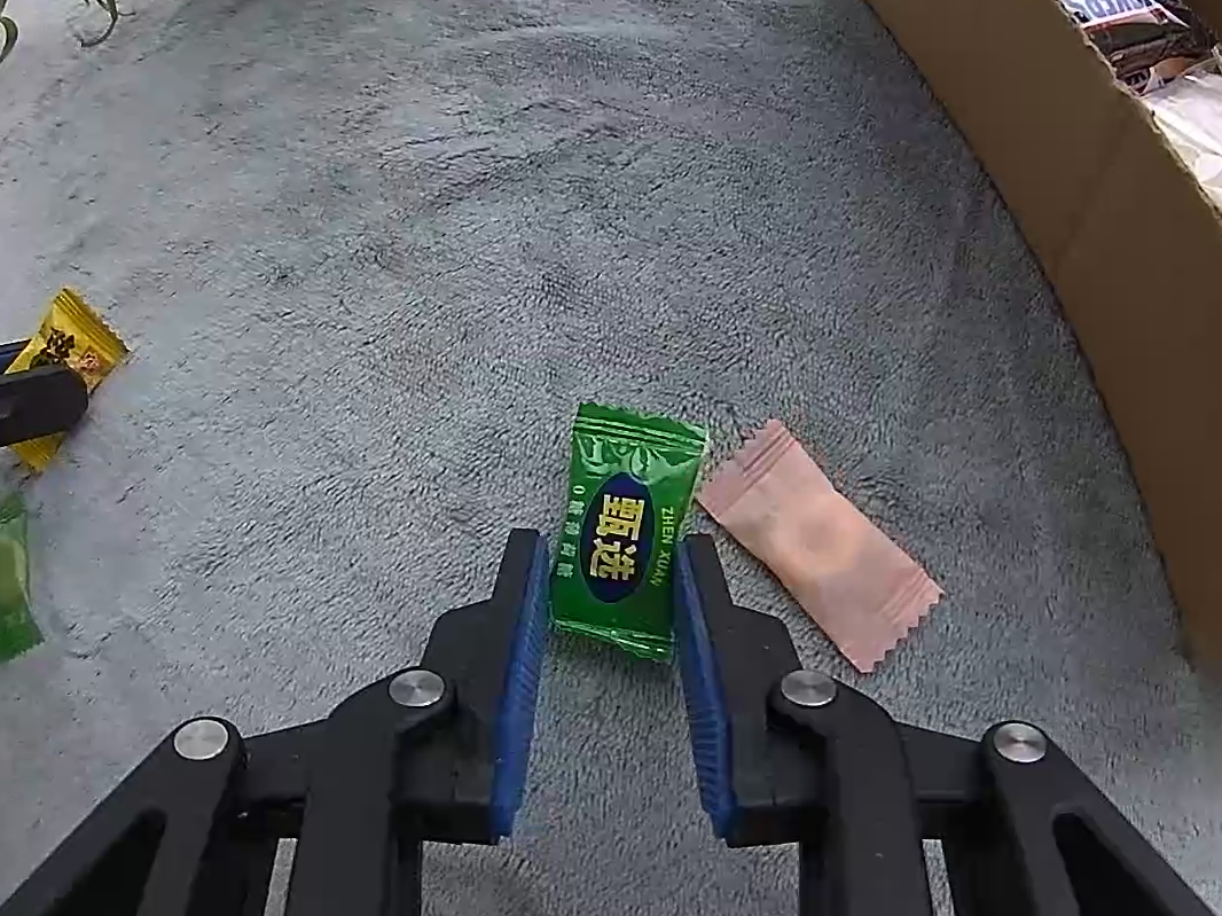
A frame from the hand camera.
End to end, the green candy @ (x=632, y=464) spans about 1.6 inches.
The distance between the lens and the cardboard box is 4.3 inches.
The green candy @ (x=632, y=464) is approximately 0.8 inches in width.
